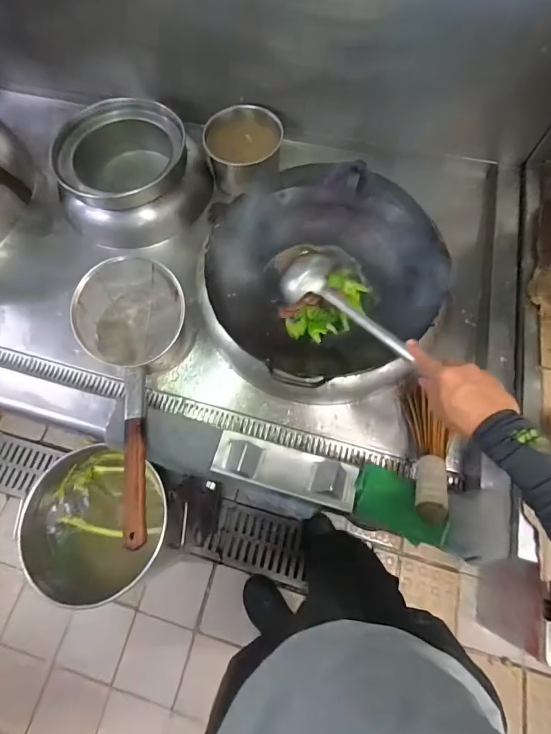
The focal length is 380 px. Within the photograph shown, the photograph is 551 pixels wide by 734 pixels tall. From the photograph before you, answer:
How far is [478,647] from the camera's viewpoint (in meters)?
1.251

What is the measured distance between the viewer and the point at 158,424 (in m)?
0.768

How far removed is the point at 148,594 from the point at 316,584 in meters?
0.558

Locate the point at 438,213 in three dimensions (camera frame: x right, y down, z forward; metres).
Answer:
(0.454, -0.434, 1.039)

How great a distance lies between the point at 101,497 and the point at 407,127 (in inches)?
48.49

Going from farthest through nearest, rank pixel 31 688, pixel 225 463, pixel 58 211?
pixel 31 688 → pixel 58 211 → pixel 225 463

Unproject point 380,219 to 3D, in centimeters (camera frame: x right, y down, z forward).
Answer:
(22.2, -31.6, 78.3)

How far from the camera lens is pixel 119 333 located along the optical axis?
802 mm

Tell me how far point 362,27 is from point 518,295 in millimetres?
759

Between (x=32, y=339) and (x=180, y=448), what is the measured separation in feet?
1.442

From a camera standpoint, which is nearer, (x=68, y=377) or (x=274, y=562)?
(x=68, y=377)

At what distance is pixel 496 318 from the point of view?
31.35 inches

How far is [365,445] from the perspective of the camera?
764 millimetres

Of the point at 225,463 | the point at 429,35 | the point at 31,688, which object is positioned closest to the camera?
the point at 225,463

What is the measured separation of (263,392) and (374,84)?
0.883 meters

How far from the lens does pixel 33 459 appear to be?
4.883 ft

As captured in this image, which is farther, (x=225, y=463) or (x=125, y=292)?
(x=125, y=292)

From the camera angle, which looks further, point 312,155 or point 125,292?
point 312,155

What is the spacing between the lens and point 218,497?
1.388m

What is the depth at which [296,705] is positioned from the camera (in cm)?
35.9

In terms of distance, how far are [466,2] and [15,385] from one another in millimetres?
1374

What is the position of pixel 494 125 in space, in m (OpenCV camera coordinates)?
(0.533, -0.593, 0.894)

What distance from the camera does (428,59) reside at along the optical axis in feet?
2.936
